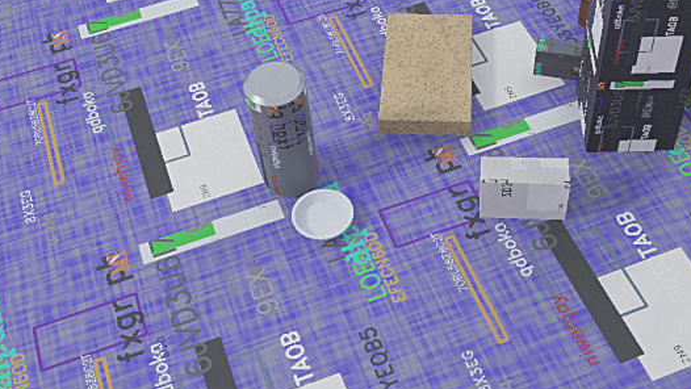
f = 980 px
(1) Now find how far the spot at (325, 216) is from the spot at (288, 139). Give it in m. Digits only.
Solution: 0.089
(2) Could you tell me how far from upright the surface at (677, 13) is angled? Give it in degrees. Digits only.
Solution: 0
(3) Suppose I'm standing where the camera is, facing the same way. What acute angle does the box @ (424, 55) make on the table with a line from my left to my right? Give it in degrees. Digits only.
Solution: 85
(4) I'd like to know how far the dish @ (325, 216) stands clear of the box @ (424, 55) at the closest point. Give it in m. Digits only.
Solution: 0.088
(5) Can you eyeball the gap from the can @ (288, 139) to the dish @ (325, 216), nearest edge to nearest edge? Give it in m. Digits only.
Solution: 0.007
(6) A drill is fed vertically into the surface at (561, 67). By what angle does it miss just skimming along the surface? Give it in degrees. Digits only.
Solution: 0
